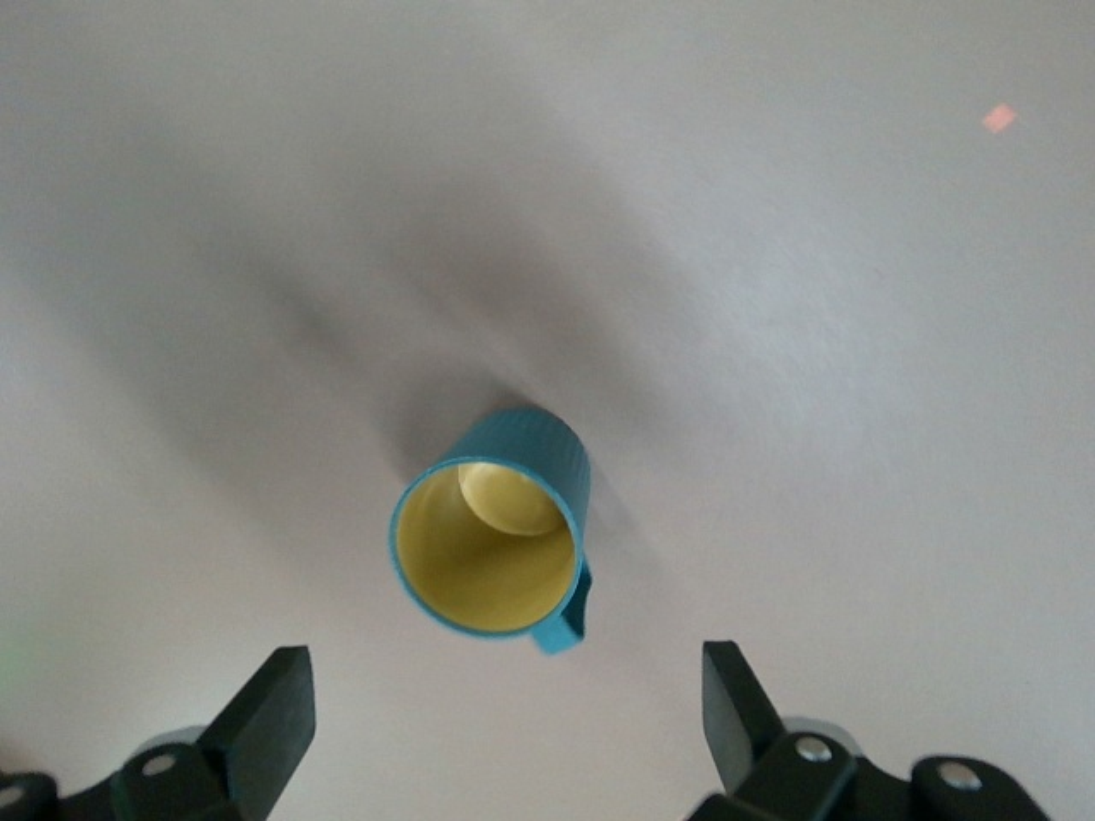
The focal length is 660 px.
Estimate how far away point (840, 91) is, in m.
0.291
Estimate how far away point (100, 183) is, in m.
0.350
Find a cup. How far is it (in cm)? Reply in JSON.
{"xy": [485, 537], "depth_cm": 34.9}
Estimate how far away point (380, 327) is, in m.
0.348
